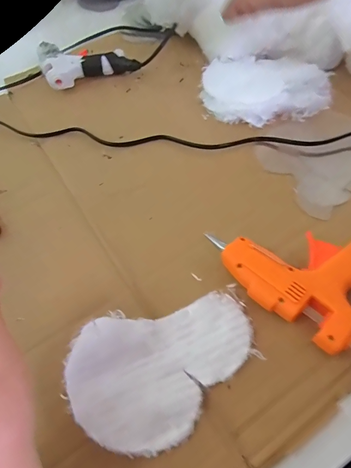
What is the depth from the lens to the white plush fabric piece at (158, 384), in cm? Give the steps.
Edges: (66, 358), (247, 358)
True size across the view ≈ 13.5 cm
Apparent size = 247 − 66 = 181 px
Focal length ≈ 320 px
Distance = focal length × true size / apparent size = 320 × 13.5 / 181 = 23.9 cm
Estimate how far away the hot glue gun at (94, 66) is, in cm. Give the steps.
Edges: (37, 54), (138, 65)
True size across the view ≈ 14.1 cm
Apparent size = √((138 − 37)² + (65 − 54)²) = 102 px
Distance = focal length × true size / apparent size = 320 × 14.1 / 102 = 44.2 cm
